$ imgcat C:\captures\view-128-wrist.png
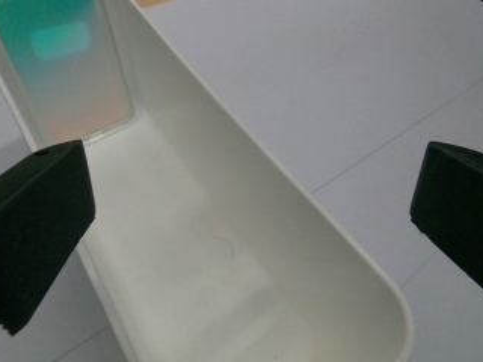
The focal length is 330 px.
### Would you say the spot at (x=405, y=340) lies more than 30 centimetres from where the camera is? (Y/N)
N

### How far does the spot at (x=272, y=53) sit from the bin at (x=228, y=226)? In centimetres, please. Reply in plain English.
They're about 22.5 centimetres apart.

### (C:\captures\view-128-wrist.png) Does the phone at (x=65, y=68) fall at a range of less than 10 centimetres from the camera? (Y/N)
N

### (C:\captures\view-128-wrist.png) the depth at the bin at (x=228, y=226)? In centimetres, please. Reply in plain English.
That's 23.4 centimetres.

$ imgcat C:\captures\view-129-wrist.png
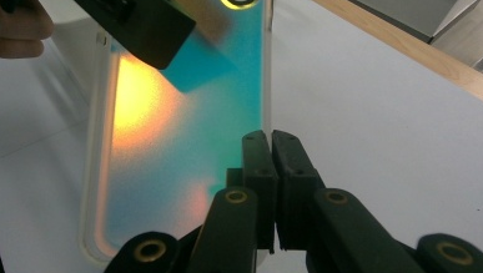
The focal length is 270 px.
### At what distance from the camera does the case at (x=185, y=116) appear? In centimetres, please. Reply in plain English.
About 11.0 centimetres.

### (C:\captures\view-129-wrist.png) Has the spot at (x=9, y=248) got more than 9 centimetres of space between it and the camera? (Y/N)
Y

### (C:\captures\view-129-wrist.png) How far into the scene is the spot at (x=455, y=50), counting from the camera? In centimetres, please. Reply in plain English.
It's about 155.0 centimetres away.

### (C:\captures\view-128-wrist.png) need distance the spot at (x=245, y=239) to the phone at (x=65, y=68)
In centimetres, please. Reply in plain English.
My estimate is 18.1 centimetres.

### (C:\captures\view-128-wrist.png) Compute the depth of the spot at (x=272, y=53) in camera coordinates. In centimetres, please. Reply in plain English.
It's roughly 36.8 centimetres from the lens.

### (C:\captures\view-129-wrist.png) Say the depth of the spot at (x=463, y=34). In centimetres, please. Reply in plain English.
Somewhere near 166.2 centimetres.

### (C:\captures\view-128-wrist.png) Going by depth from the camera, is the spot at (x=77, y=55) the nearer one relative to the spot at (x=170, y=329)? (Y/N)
N

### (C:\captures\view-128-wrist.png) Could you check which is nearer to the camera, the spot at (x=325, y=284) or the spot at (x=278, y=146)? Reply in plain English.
It's the spot at (x=325, y=284).

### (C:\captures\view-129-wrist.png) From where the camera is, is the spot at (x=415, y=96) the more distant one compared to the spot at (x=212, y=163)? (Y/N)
Y

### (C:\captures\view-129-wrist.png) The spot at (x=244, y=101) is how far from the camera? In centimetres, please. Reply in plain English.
The camera is 11.3 centimetres from the spot at (x=244, y=101).

